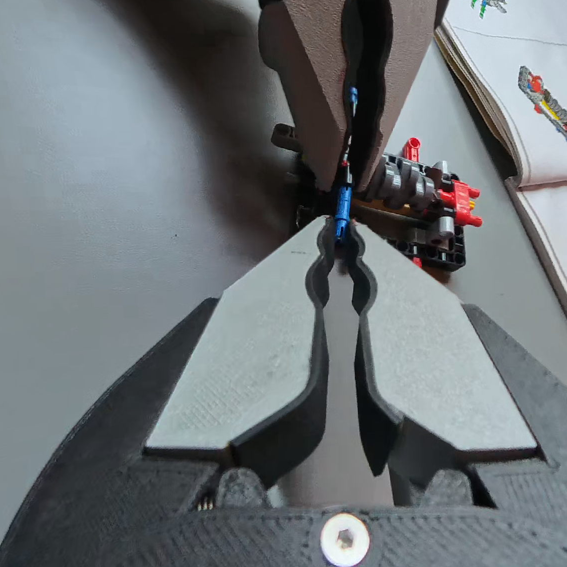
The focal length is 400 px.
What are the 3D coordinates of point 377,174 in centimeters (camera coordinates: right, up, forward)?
(4.3, 4.8, 16.8)

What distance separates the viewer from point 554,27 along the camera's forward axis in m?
0.30

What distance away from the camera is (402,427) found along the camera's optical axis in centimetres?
6.7

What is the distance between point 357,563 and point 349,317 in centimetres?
12.9

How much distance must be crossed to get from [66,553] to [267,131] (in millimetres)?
176

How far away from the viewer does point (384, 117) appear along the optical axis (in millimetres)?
142

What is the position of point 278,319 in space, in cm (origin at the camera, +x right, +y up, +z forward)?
(0.1, -0.8, 9.2)

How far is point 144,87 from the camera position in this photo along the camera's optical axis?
18.5cm

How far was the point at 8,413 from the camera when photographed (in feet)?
0.46

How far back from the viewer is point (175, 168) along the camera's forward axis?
6.98 inches

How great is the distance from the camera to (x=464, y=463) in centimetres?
6.1

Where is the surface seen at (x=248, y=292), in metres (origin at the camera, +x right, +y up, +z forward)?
(-0.007, -0.002, 0.101)

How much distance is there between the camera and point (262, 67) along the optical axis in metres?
0.21

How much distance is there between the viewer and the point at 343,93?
5.24 inches
